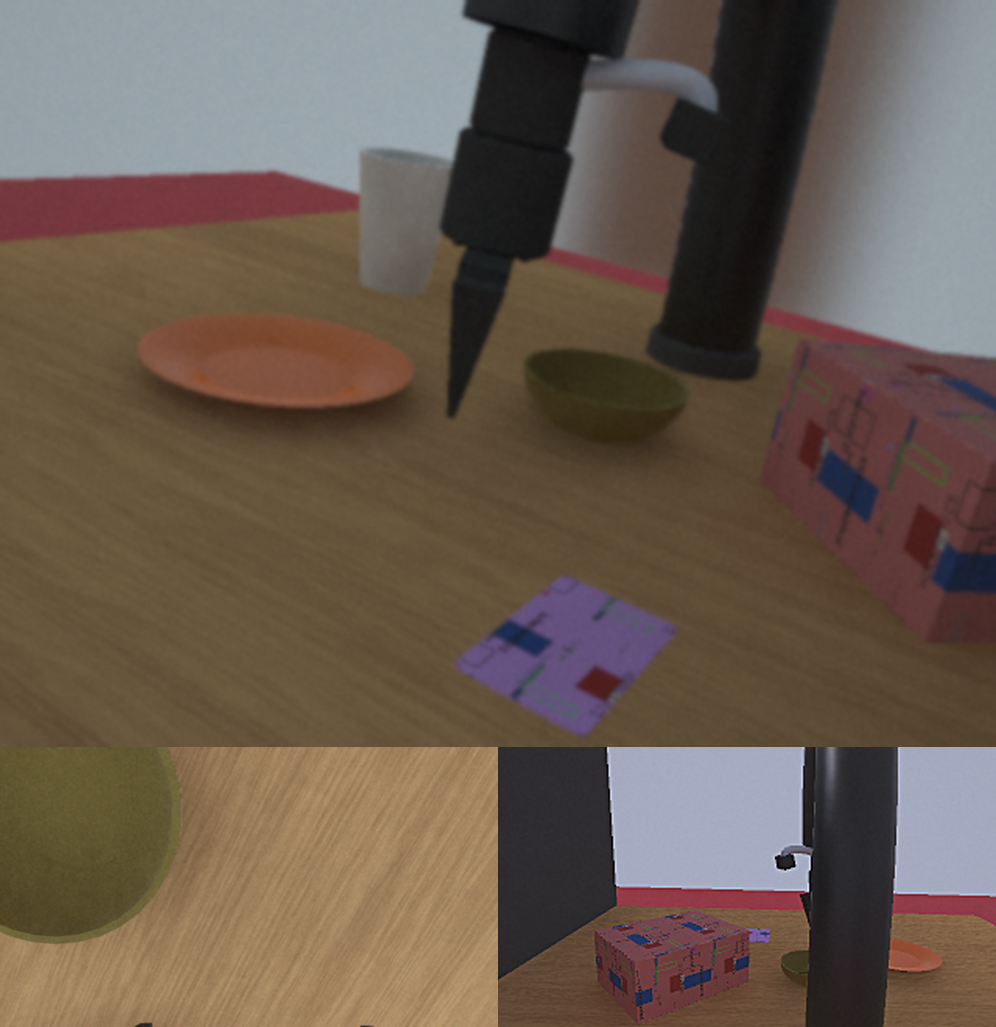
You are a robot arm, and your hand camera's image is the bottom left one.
(1) Give me the range from the camera to the bowl at <83, 838>. Use a full sentence.
Solution: In this image, the depth of the bowl at <83, 838> is roughly 174 millimeters.
(2) Please tell me the depth of the spot at <341, 928> as seen from the camera. Use a full sentence.
Solution: Looking through the camera, the spot at <341, 928> is about 180 millimeters away.
(3) Depth of the spot at <322, 959> from the viewer? Use a full sentence.
Solution: Along the camera's viewing axis, the spot at <322, 959> is 184 millimeters out.
(4) i need the depth for the spot at <119, 796>
Use a full sentence.
Solution: The distance between the lens and the spot at <119, 796> is 169 millimeters.
